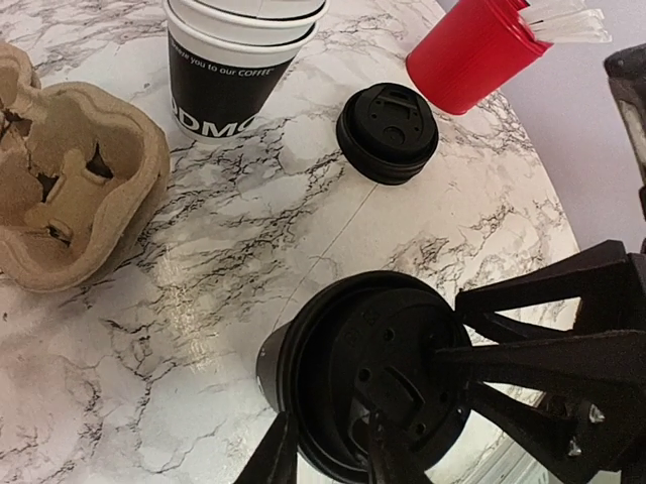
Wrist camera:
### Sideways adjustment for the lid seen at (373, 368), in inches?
right: 0.6 inches

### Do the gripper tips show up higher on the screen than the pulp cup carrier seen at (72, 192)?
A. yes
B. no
B

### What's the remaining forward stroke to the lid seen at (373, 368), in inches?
0.8 inches

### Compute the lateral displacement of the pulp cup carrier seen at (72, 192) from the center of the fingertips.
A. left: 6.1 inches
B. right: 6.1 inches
A

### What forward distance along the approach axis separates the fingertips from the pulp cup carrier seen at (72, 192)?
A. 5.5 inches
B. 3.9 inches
B

